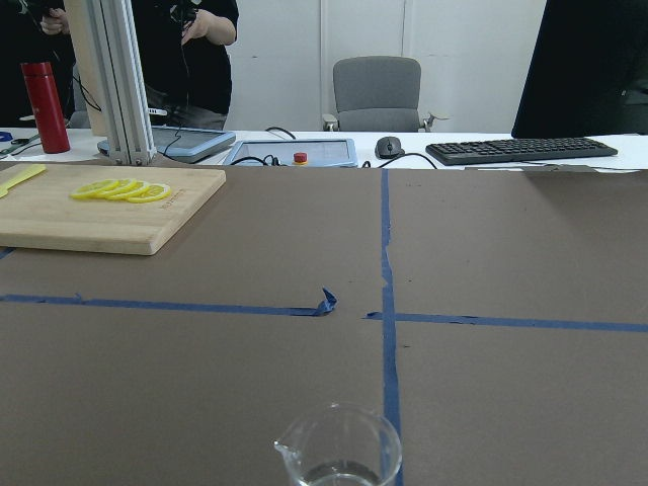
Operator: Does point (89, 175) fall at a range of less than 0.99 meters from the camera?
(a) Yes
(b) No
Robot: a
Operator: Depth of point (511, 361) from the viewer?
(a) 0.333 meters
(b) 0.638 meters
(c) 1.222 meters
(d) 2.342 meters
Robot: a
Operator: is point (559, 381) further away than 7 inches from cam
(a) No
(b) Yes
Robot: b
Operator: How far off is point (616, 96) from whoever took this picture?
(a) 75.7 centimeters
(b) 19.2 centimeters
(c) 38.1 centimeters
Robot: a
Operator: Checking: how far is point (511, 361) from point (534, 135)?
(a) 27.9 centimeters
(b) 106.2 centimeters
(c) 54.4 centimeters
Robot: c
